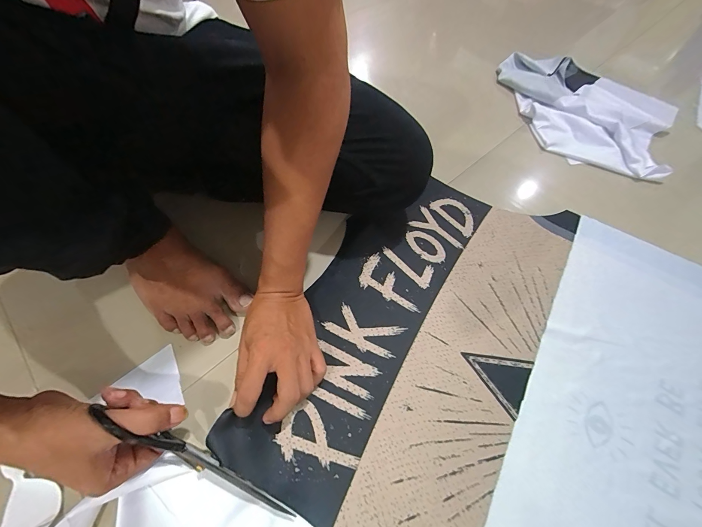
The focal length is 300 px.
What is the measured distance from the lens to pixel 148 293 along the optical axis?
39.6 centimetres

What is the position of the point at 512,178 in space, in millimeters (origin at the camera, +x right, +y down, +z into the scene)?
(355, -186, 670)

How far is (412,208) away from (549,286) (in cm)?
23.9

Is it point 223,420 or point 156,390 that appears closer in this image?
point 223,420

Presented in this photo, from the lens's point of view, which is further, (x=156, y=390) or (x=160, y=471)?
(x=156, y=390)

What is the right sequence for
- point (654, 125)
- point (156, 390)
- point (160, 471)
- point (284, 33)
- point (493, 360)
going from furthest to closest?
1. point (654, 125)
2. point (493, 360)
3. point (156, 390)
4. point (160, 471)
5. point (284, 33)

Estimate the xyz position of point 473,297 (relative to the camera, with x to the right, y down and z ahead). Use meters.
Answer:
(0.176, 0.049, 0.440)

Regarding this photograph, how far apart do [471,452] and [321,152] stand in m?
0.363

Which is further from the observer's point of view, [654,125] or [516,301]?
[654,125]

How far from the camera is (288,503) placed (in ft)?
1.017

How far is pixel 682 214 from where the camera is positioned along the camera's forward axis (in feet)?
1.966

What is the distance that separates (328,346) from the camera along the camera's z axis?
0.396 meters

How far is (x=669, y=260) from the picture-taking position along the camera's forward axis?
47.3 centimetres

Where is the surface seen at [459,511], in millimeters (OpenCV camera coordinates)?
(112, 258, 317)

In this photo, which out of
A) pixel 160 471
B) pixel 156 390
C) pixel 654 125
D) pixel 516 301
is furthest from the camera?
pixel 654 125

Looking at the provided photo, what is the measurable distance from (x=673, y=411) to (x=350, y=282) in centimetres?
42.8

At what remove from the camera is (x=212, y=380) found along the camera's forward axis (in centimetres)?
37.1

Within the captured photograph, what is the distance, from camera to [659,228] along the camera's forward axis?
0.642 m

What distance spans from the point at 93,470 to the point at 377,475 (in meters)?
0.266

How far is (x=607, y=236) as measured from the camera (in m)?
0.500

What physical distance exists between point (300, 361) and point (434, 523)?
0.695 ft

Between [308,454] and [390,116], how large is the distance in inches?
16.48

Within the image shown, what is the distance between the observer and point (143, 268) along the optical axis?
396 mm
